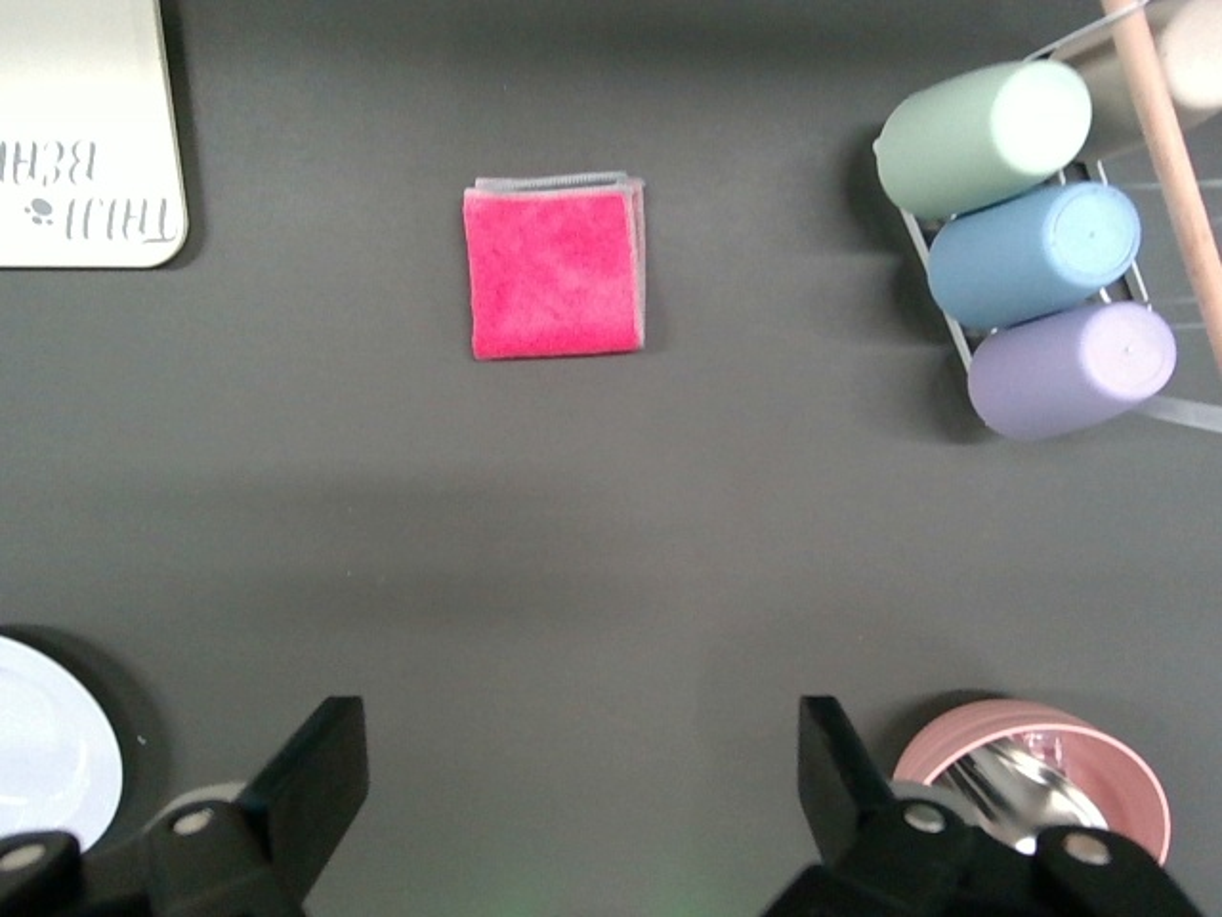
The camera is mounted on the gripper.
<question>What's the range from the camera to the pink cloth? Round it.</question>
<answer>approximately 50 cm</answer>
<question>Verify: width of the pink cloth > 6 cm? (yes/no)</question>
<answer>yes</answer>
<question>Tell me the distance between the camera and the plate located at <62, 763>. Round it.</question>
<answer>approximately 61 cm</answer>
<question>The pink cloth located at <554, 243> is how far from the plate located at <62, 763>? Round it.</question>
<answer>approximately 59 cm</answer>
